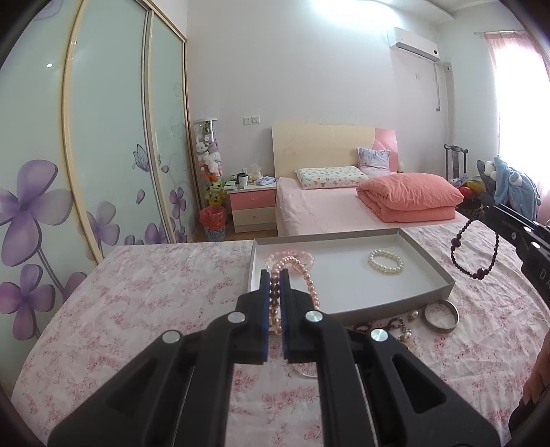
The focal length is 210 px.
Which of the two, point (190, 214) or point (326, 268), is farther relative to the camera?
point (190, 214)

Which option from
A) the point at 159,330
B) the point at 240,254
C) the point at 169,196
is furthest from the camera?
the point at 169,196

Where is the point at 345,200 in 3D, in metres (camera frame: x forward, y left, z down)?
(1.537, -0.539, -0.176)

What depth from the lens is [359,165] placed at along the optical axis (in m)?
2.114

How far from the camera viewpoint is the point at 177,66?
153.0 centimetres

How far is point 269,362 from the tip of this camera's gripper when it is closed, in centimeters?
15.0

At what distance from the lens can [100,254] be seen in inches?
27.69

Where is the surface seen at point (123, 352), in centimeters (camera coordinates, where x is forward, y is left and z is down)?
(19.8, 21.3, 18.0)

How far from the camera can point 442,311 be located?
0.228m

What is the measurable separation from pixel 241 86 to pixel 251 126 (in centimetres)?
47.4

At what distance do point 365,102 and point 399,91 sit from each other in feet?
1.889

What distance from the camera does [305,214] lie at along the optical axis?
54.31 inches

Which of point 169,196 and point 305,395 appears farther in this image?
point 169,196

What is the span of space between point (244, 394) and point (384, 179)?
148.4cm

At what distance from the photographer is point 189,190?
2.026 metres

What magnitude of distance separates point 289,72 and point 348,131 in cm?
91.1

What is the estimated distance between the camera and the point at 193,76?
176.6cm

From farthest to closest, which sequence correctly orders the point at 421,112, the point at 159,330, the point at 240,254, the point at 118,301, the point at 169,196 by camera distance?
1. the point at 421,112
2. the point at 169,196
3. the point at 240,254
4. the point at 118,301
5. the point at 159,330

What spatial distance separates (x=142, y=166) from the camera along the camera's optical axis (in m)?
1.195

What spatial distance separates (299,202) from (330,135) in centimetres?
101.5

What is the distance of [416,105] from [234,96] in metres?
2.297

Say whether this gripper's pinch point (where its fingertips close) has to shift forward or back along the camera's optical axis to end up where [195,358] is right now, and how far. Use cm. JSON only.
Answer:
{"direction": "back", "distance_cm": 7.3}

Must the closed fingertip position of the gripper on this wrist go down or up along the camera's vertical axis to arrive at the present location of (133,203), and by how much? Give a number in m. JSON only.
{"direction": "up", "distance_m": 0.164}

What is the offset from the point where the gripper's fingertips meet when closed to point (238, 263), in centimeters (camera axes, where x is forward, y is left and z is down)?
(27.4, 7.0, 4.1)

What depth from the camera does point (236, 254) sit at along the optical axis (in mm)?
434

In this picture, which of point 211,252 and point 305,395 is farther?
point 211,252

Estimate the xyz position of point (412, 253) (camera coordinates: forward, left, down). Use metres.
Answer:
(0.363, -0.284, 0.060)
